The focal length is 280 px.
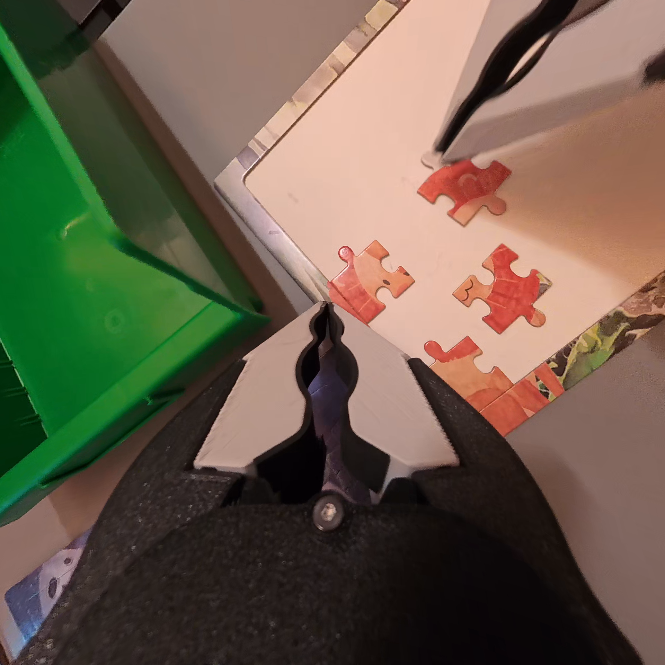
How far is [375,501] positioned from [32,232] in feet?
0.973

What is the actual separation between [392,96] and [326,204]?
0.221 ft

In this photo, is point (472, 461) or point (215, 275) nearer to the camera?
point (472, 461)

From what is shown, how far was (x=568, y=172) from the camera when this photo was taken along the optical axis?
134 millimetres

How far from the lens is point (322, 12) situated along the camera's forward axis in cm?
16.2

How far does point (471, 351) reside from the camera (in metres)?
0.141

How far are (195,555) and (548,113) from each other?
0.482 feet

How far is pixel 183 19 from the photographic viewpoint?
0.183 meters

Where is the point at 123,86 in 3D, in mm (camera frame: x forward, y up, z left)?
(192, 169, 144)

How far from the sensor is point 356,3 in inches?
6.21

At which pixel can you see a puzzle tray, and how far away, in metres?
[262,223], 0.168 metres

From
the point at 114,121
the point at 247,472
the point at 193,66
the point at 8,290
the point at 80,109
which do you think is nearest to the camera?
the point at 247,472

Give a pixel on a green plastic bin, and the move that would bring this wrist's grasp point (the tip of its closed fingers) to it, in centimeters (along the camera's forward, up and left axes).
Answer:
[90,251], offset (4.1, 4.1, 16.8)

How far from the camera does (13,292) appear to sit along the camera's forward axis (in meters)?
0.207

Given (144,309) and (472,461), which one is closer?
(472,461)

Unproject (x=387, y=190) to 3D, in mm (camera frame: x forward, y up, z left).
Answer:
(152, 78, -30)

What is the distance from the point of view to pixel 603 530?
128mm

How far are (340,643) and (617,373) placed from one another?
0.524 ft

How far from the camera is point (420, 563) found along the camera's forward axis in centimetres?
4.5
